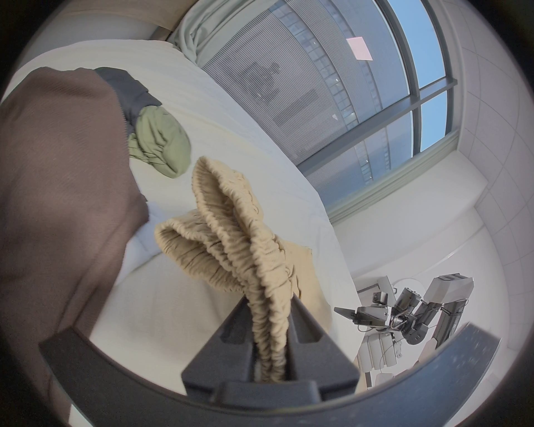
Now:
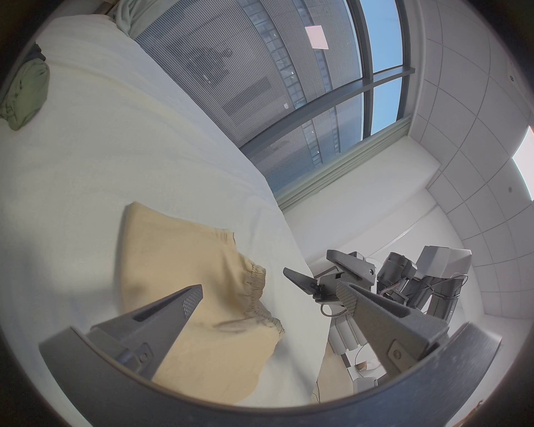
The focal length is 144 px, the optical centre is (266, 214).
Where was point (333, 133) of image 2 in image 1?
[384, 151]
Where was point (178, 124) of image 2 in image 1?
[265, 161]
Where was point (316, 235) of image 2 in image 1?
[362, 250]
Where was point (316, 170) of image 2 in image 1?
[367, 187]
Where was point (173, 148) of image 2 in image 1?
[270, 185]
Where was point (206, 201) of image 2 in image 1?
[293, 226]
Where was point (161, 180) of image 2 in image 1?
[273, 215]
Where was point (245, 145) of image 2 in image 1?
[302, 163]
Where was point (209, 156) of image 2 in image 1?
[286, 185]
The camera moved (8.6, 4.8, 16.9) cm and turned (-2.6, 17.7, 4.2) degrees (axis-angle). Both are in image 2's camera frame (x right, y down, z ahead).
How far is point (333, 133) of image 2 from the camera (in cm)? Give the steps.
Match in image 1: (384, 151)
Lens distortion: too large to triangulate
Depth ≈ 149.9 cm
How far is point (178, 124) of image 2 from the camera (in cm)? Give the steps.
Match in image 1: (265, 161)
Lens distortion: too large to triangulate
Depth ≈ 37.8 cm
